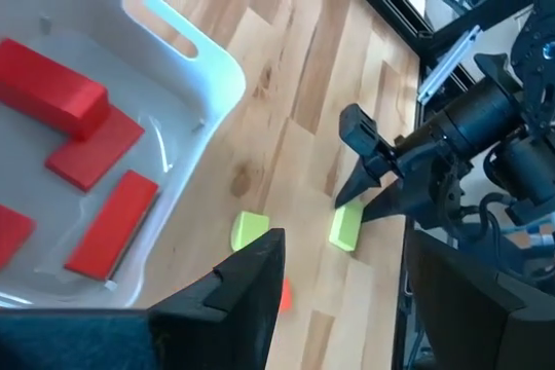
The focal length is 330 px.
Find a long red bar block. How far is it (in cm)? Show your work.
Pixel: (36, 85)
Opposite edges: (32, 116), (58, 63)
Span in pixels = sqrt((58 - 32)^2 + (116 - 63)^2) = 59 px
Real span: about 3.9 cm
Depth = focal length * real span / span in pixels = 330 * 3.9 / 59 = 21.8 cm
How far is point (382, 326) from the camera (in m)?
0.402
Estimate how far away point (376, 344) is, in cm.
38.9
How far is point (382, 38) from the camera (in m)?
0.556
